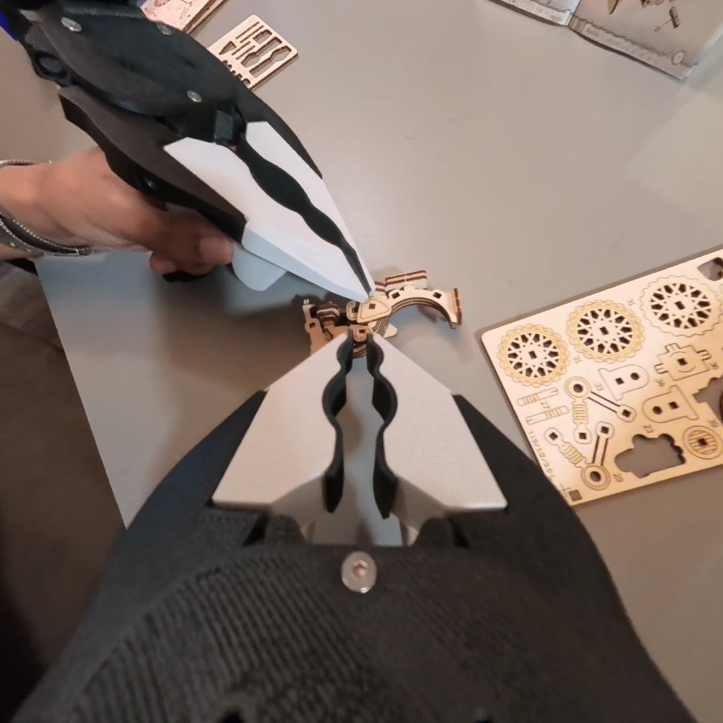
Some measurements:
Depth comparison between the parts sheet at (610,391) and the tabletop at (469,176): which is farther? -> The tabletop sits farther back.
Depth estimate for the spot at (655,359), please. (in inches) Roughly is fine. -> I'd say 6 inches.
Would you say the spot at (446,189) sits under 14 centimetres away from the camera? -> no
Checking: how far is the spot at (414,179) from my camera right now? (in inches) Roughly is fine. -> Close to 8 inches.
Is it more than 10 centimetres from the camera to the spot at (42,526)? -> yes
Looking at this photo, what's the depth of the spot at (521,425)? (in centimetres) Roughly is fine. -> I'd estimate 15 centimetres.
